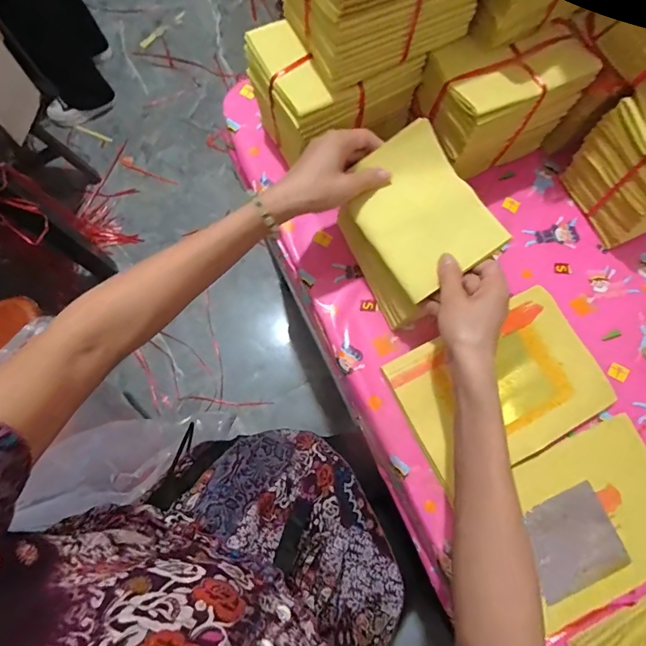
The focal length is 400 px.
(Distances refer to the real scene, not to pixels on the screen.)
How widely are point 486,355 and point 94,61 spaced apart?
1641 mm

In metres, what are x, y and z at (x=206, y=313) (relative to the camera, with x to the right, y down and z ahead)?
(-0.367, -0.031, 1.250)

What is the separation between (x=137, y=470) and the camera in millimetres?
670

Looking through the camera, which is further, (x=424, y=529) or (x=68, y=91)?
(x=68, y=91)

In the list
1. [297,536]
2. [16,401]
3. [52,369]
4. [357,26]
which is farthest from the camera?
[297,536]

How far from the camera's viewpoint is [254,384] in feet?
3.998

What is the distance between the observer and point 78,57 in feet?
4.242

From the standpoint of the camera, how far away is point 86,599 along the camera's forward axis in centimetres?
20.7

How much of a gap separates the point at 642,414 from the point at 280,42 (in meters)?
0.603

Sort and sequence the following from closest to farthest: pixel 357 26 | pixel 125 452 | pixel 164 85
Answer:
1. pixel 357 26
2. pixel 125 452
3. pixel 164 85

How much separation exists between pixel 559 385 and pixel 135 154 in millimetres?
1447

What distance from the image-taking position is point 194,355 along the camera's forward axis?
1225mm

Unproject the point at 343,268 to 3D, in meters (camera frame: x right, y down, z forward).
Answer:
(0.027, -0.070, 0.512)

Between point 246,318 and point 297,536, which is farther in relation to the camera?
point 246,318

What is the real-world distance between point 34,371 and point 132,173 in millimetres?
1302

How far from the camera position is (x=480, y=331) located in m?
0.341

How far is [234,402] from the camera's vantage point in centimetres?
119.5

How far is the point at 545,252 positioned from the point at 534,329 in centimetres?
11.9

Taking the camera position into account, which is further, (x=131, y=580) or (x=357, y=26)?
(x=357, y=26)

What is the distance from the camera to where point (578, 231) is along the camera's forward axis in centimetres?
53.6

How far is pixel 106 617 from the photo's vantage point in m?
0.206

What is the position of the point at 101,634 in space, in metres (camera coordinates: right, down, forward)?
(-0.111, 0.155, 0.198)

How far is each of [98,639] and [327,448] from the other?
0.471 m
